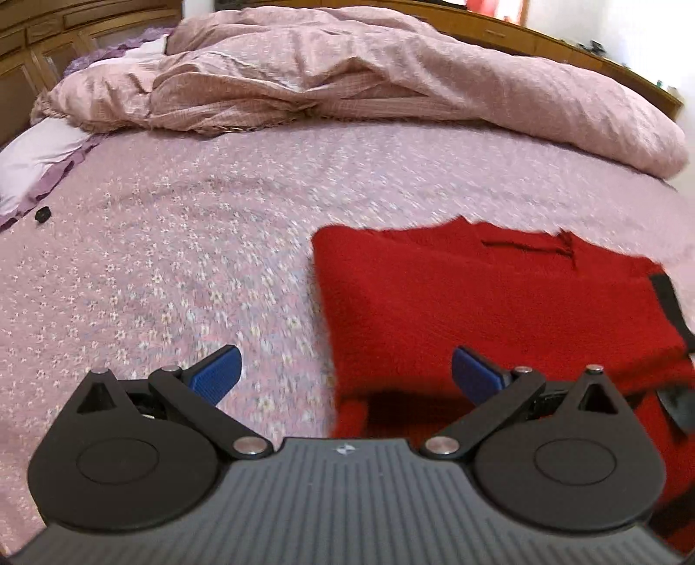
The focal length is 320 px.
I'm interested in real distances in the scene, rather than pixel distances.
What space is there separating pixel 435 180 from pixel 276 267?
0.25 meters

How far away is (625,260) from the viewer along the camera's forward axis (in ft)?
0.95

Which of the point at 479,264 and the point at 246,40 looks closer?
the point at 479,264

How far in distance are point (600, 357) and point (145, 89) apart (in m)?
0.87

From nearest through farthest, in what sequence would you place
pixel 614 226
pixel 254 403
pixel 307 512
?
pixel 307 512 < pixel 254 403 < pixel 614 226

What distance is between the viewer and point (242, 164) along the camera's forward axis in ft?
1.41

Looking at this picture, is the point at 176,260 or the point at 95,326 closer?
the point at 95,326

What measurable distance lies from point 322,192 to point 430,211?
0.13 metres

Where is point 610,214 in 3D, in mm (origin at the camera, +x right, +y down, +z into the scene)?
(422, -95, 390)

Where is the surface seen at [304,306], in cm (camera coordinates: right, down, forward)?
(-3.5, 2.6, 25.5)

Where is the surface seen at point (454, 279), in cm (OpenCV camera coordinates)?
(8.0, 0.4, 23.5)

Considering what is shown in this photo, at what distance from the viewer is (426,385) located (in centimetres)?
16.2

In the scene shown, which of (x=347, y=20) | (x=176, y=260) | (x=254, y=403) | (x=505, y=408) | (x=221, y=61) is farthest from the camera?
(x=347, y=20)

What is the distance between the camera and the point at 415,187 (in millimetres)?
389

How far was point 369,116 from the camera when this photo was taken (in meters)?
0.54

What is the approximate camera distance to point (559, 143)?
55.8cm

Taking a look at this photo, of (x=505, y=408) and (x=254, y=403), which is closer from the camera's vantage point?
(x=505, y=408)

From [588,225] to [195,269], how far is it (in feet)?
1.62

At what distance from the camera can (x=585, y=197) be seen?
0.41m

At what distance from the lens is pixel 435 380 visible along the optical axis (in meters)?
0.16

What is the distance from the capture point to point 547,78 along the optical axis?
484mm

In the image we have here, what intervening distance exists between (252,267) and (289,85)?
0.39 meters

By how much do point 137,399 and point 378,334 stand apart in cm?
12.9
